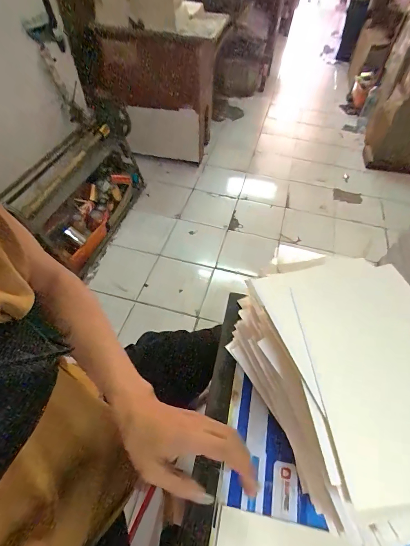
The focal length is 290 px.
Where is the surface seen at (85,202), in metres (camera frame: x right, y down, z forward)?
(-0.598, -0.354, 1.479)

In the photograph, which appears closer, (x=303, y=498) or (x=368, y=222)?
(x=303, y=498)

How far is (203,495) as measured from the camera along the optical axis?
0.888 ft

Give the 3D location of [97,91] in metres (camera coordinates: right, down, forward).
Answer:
(-0.610, -1.040, 1.709)

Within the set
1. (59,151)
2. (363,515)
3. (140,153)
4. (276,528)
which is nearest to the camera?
(363,515)

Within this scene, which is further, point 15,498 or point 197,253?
point 197,253

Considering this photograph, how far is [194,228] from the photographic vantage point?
1.717 m

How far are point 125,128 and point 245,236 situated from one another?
0.944m

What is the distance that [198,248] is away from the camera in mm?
1709

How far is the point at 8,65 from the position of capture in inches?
53.84

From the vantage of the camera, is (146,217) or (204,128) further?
(146,217)

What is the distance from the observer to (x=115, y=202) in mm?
1624

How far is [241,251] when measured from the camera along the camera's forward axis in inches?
68.83

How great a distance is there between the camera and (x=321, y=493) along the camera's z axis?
0.901 feet

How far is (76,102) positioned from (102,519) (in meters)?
1.650

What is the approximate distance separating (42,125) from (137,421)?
1.673 meters

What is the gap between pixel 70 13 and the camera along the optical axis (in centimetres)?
139.3

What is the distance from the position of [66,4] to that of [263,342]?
1762 mm

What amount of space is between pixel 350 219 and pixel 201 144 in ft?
3.909

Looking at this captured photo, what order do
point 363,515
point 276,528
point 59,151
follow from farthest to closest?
point 59,151
point 276,528
point 363,515

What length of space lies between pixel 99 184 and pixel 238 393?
154.2cm

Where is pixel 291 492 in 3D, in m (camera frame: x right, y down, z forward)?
(0.097, 0.246, 0.304)

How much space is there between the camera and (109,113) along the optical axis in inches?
66.13
